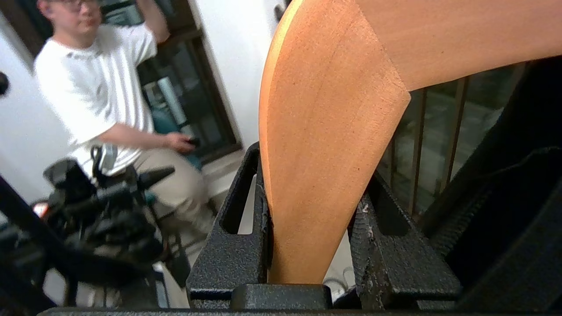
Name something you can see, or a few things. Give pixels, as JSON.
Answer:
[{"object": "wooden hanger", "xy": [334, 131]}]

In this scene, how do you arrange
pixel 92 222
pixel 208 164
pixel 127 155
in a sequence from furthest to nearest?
pixel 208 164, pixel 127 155, pixel 92 222

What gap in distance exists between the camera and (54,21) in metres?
0.974

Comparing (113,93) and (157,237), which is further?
(113,93)

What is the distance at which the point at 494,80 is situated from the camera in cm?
68.1

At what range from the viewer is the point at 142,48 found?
49.12 inches

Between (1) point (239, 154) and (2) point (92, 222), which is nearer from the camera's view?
(2) point (92, 222)

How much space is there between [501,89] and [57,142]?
1652mm

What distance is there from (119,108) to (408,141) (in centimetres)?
113.5

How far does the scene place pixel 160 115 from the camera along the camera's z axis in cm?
138.9

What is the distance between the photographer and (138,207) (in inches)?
22.97

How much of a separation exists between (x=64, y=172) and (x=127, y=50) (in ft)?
2.865

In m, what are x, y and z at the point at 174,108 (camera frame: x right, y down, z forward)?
(-0.638, -0.286, 1.673)

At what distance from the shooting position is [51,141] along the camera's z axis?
4.151 feet

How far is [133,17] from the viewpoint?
1303mm

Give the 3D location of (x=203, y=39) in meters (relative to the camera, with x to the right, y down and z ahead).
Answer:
(-0.429, -0.628, 1.525)

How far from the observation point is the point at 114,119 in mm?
1117

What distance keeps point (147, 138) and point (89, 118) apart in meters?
0.212
